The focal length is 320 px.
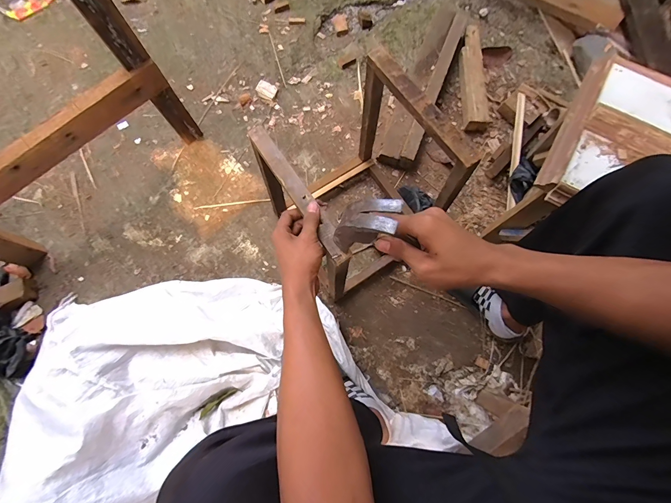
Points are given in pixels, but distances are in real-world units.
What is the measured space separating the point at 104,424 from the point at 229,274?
37.8 cm

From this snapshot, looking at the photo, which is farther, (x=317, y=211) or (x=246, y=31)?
(x=246, y=31)

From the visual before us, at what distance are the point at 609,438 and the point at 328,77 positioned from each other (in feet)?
3.322

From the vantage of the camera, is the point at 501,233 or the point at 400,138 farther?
the point at 400,138

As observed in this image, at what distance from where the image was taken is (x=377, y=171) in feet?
2.812

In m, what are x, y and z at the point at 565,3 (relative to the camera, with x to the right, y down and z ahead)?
(0.697, -0.754, 0.959)

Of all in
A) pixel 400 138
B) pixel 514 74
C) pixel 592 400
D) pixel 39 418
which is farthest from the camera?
pixel 514 74

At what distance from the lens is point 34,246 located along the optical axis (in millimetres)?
808

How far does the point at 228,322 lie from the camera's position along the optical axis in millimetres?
723

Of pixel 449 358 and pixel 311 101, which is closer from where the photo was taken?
pixel 449 358

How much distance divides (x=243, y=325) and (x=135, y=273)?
34.1cm

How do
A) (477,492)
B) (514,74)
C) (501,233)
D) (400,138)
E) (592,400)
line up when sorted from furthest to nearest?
(514,74)
(400,138)
(501,233)
(592,400)
(477,492)

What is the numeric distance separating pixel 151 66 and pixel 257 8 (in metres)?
0.556

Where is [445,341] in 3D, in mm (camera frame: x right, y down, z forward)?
(268, 221, 783)

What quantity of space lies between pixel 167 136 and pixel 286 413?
917mm

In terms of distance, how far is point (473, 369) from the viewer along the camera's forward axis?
76.4 cm

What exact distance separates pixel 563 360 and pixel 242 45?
113.0cm

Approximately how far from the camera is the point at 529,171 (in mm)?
857

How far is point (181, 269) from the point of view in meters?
0.819

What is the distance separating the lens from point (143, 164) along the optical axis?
35.72 inches

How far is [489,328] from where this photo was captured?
0.769 m

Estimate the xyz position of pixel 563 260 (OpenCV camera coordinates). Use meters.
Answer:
(0.230, 0.008, 0.323)

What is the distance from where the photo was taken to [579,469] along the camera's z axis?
0.364 m
